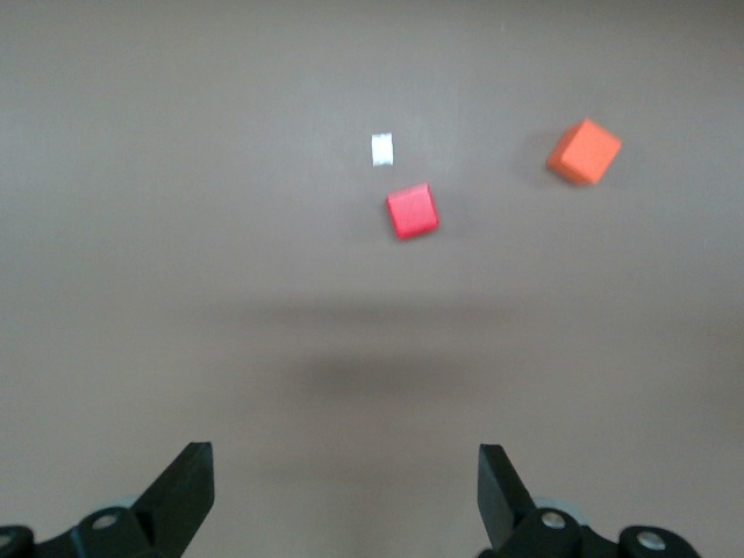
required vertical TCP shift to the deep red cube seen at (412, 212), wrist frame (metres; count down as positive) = -0.112
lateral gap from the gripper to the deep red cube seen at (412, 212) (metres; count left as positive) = -0.050
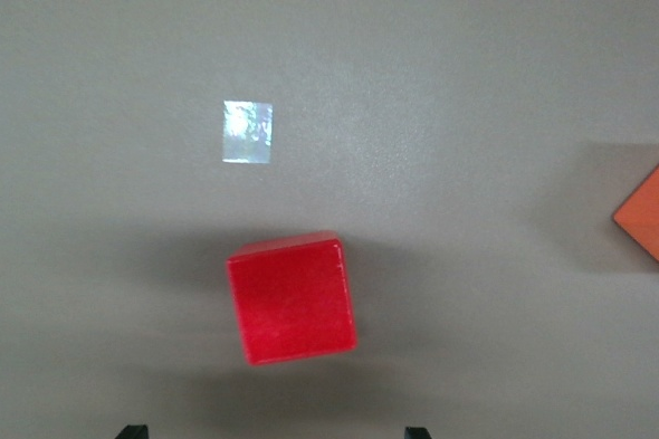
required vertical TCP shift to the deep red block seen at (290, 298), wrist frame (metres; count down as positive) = -0.050
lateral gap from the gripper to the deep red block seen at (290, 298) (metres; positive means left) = -0.004
